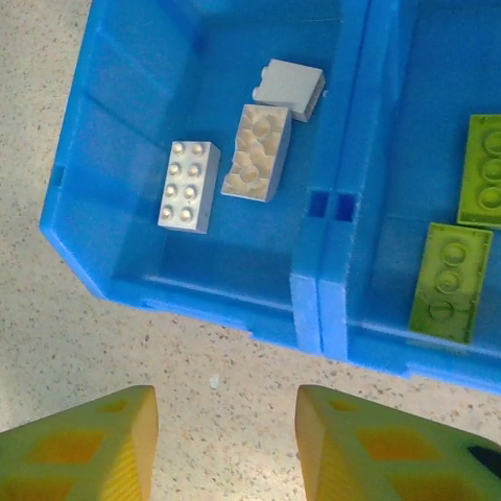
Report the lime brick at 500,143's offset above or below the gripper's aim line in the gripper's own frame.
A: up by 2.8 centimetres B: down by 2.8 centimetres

A

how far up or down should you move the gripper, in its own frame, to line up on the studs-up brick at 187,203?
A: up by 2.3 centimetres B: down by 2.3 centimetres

B

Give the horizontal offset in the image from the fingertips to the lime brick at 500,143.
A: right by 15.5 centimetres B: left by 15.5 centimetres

A

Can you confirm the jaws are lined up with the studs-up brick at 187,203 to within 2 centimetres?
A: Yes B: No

B

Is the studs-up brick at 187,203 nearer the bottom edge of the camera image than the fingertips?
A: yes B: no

B

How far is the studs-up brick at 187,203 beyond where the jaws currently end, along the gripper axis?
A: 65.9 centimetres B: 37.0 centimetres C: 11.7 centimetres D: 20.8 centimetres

D

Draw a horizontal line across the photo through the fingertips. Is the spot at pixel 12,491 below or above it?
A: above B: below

B

